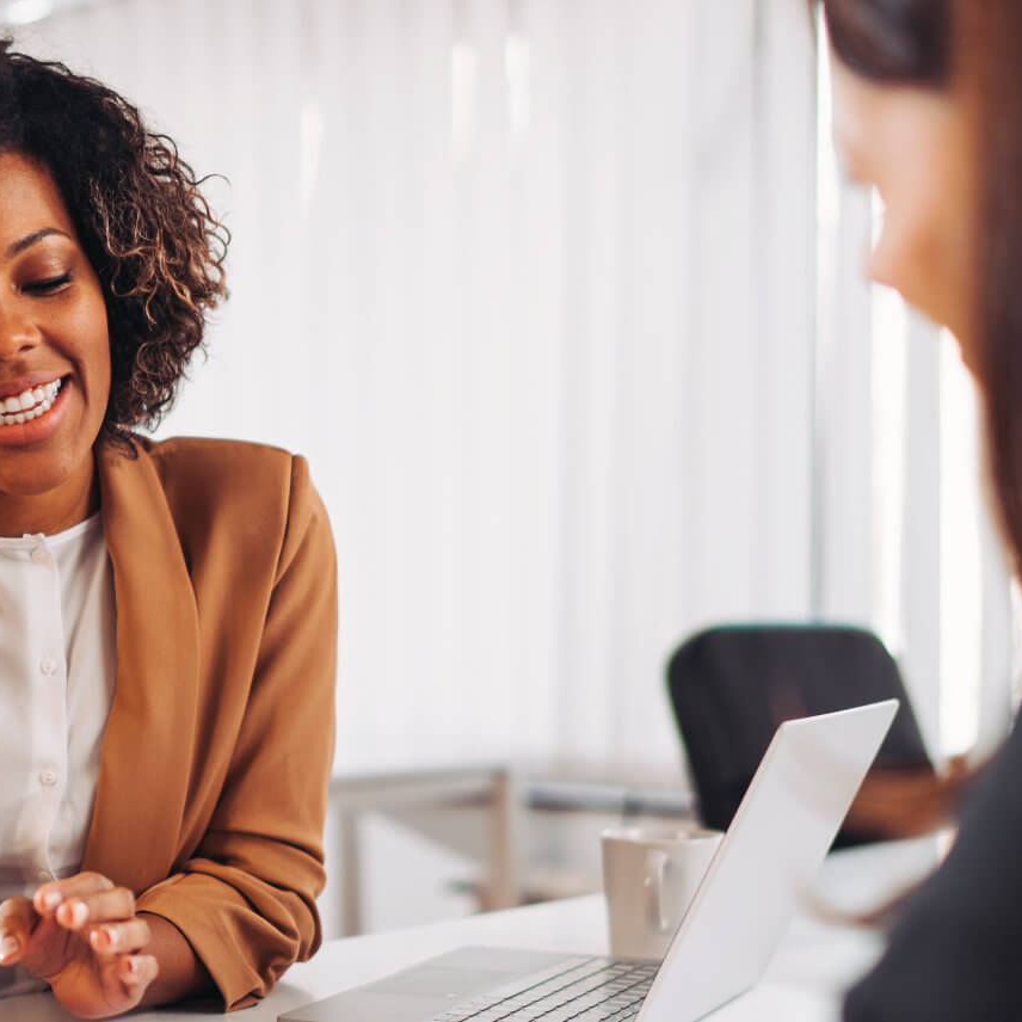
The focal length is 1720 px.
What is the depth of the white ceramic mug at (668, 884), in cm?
124.1
